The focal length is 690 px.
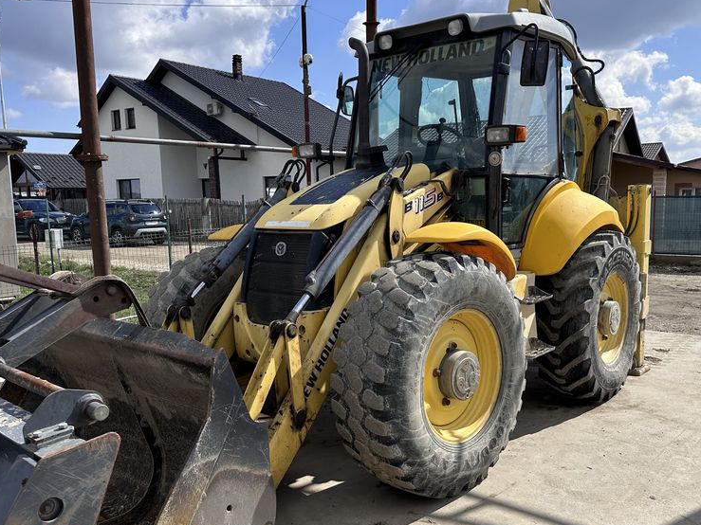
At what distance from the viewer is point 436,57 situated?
4877mm

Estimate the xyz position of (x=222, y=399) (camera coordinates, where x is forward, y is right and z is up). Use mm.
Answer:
(2801, -522, -560)

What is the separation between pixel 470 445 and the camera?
3.73 m

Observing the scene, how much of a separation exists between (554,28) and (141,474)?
413 centimetres

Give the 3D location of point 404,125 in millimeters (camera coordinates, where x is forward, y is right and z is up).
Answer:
(5008, 394, 993)

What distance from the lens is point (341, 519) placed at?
3.56 m

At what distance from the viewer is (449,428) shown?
3.84 metres

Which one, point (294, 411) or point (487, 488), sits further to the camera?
point (487, 488)

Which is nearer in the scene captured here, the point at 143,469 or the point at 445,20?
the point at 143,469

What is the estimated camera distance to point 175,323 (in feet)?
14.5

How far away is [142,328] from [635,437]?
132 inches

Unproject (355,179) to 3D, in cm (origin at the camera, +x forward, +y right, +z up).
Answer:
(458, 3, 55)

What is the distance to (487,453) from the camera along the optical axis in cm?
380

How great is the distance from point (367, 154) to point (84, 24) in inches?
108

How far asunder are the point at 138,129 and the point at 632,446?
95.9 feet

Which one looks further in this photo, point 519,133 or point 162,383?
point 519,133

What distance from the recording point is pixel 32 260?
16.2 meters

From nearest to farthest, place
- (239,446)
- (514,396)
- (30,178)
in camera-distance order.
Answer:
(239,446)
(514,396)
(30,178)

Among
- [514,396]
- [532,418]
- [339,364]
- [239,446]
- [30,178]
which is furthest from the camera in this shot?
[30,178]

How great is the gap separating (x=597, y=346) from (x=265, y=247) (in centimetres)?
264

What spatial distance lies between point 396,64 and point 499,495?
3.05 metres

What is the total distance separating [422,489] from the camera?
11.3ft

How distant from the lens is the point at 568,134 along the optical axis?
5.52 m
